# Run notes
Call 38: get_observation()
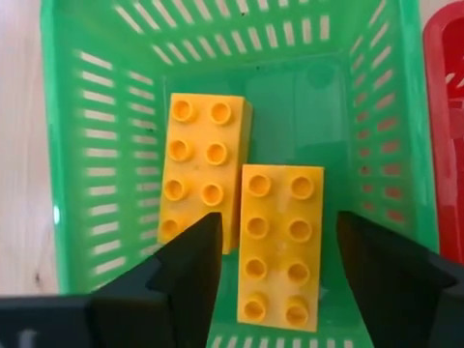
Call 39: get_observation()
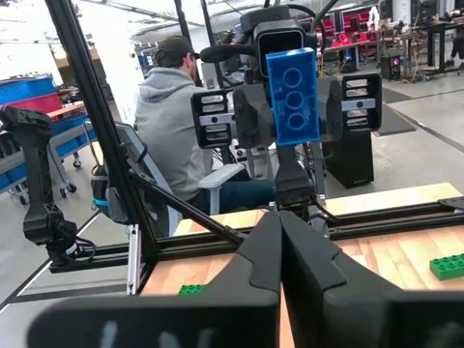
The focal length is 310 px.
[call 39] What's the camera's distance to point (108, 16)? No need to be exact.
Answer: 481 cm
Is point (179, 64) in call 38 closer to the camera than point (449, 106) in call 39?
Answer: yes
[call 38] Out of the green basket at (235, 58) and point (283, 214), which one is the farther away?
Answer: the green basket at (235, 58)
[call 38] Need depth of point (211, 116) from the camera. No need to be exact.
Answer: 12 cm
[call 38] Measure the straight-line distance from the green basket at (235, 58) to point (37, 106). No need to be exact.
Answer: 11 cm
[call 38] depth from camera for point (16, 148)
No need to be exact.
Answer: 18 cm
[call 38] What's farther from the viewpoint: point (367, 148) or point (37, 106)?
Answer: point (37, 106)
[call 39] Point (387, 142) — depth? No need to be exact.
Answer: 322 cm
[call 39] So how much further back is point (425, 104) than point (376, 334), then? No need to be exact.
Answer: 409 cm
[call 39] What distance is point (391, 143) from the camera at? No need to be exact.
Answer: 317 cm
